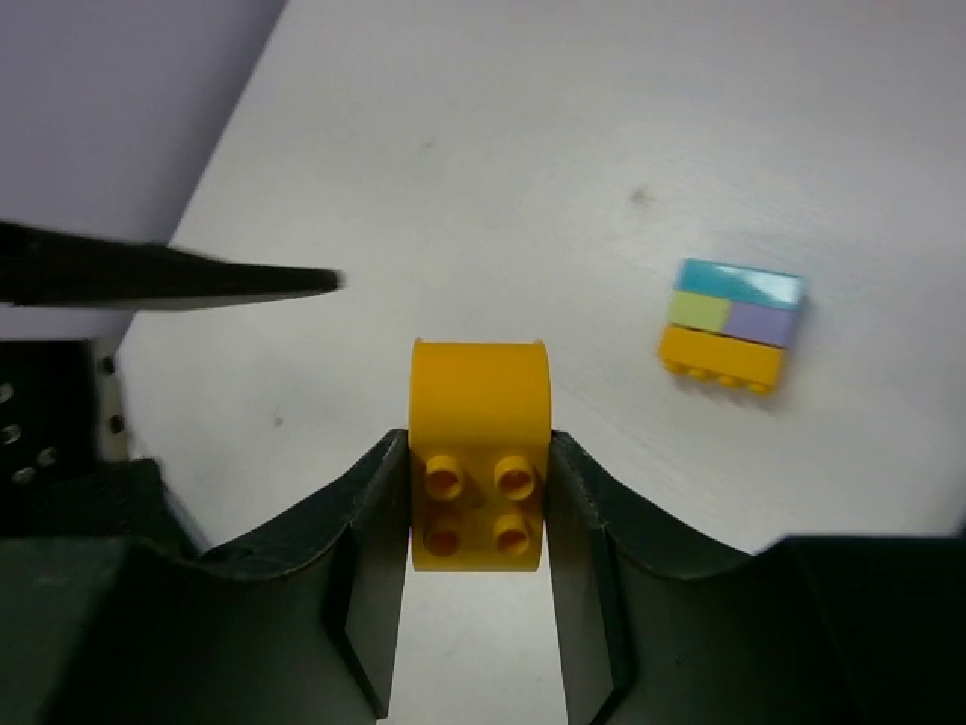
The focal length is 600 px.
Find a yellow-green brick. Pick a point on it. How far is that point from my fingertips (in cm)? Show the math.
Where the fingertips would meet: pixel (477, 443), depth ~ 14.9 cm
Yellow-green brick: pixel (696, 310), depth ~ 32.9 cm
Forward = object depth - fingertip depth = 32.9 - 14.9 = 18.0 cm
Right of the fingertips ~ 12.1 cm
Down from the fingertips ~ -4.8 cm
Distance = sqrt(forward**2 + right**2 + down**2) = sqrt(18.0**2 + 12.1**2 + (-4.8)**2) = 22.2 cm
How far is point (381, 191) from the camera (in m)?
0.510
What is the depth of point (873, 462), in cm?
30.0
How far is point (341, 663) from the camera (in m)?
0.075
